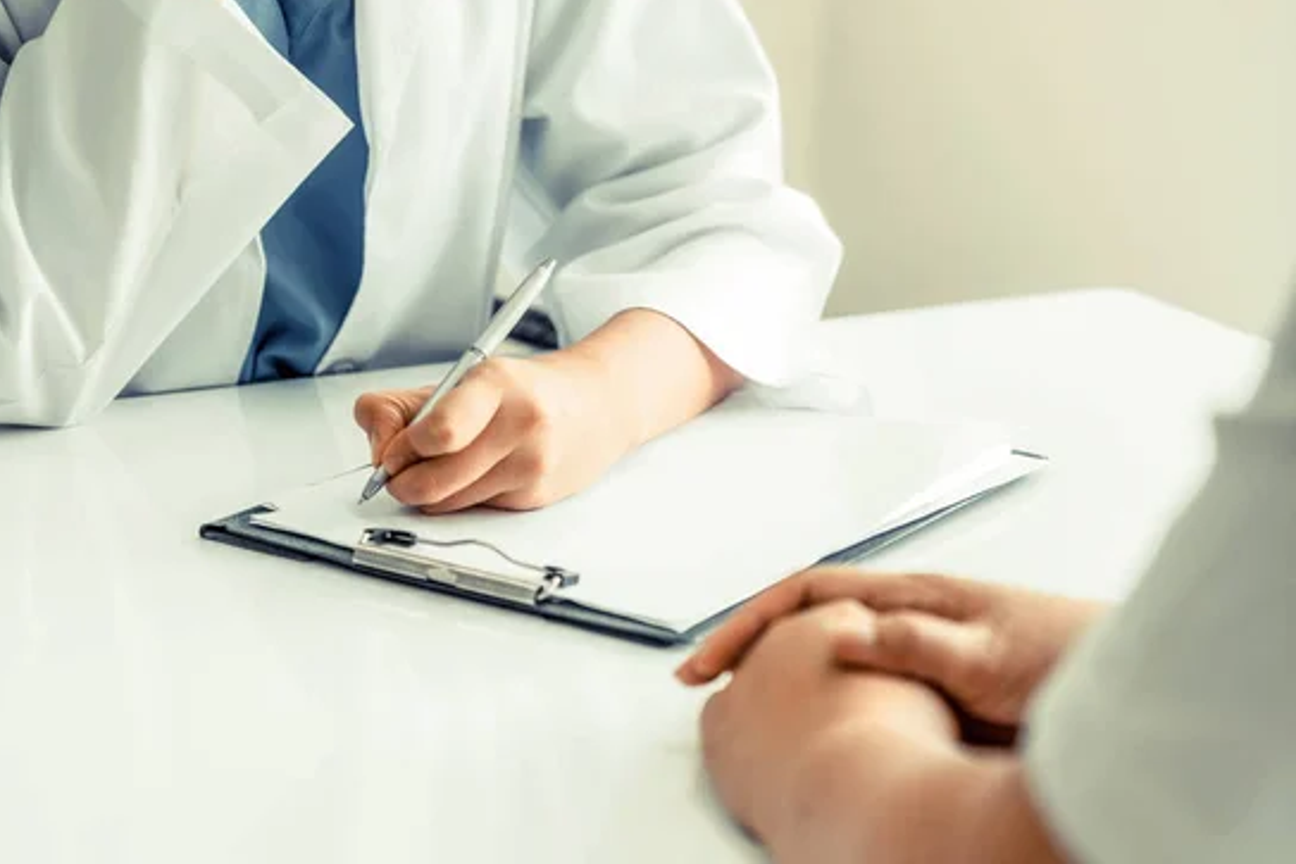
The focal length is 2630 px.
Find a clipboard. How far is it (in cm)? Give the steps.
Pixel: (565, 577)
Opposite edges: (201, 534), (1044, 462)
Size in pixels = √((1044 - 201)² + (534 - 462)²) = 846 px
True size ≈ 34.7 cm
Depth = focal length · true size / size in pixels = 2630 · 34.7 / 846 = 107.9 cm
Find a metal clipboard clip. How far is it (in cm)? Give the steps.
Pixel: (456, 572)
Opposite edges: (356, 546), (575, 584)
Size in pixels = √((575 - 356)² + (584 - 546)²) = 222 px
True size ≈ 9.0 cm
Depth = focal length · true size / size in pixels = 2630 · 9.0 / 222 = 106.6 cm
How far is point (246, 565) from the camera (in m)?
1.094
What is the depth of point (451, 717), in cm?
95.1
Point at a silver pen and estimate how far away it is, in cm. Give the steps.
Pixel: (477, 353)
Opposite edges: (358, 501), (553, 260)
Size in pixels = √((553 - 358)² + (501 - 260)²) = 310 px
True size ≈ 14.4 cm
Depth = focal length · true size / size in pixels = 2630 · 14.4 / 310 = 122.2 cm
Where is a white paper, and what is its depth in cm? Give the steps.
Pixel: (701, 510)
Opposite edges: (265, 524), (1008, 453)
Size in pixels = √((1008 - 265)² + (524 - 453)²) = 746 px
True size ≈ 32.4 cm
Depth = focal length · true size / size in pixels = 2630 · 32.4 / 746 = 114.2 cm
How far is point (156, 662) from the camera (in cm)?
99.5
